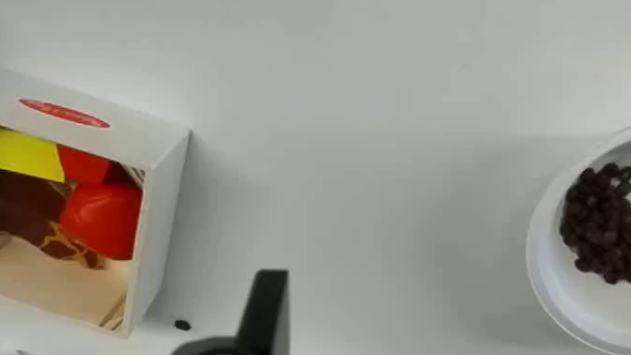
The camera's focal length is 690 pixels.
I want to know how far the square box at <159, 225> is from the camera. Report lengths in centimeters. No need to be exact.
Approximately 44 cm.

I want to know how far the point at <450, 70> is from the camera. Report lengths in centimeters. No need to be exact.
I'd estimate 40 cm.

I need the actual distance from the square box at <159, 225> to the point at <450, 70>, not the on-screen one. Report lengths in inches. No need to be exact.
Best guess: 8 in.

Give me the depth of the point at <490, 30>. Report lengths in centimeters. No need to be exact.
That's 39 cm.

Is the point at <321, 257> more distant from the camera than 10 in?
yes

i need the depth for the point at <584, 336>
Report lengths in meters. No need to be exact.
Around 0.39 m.

